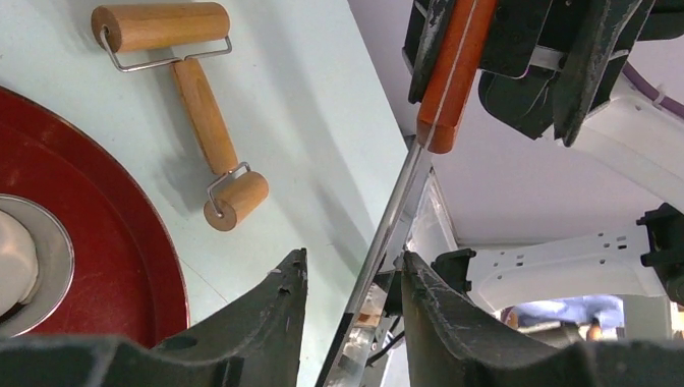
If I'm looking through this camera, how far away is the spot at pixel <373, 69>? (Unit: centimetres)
About 65.9 centimetres.
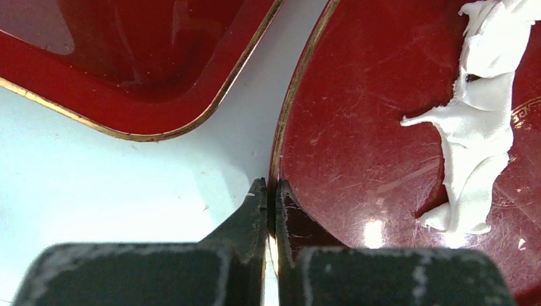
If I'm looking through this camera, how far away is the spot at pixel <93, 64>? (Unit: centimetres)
About 12.1 centimetres.
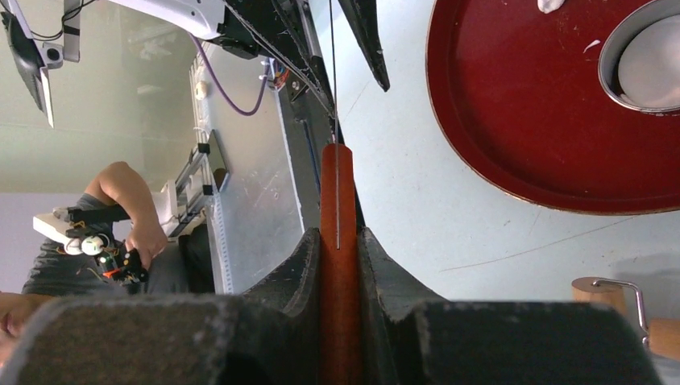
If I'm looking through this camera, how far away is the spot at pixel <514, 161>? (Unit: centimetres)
About 31.0 centimetres.
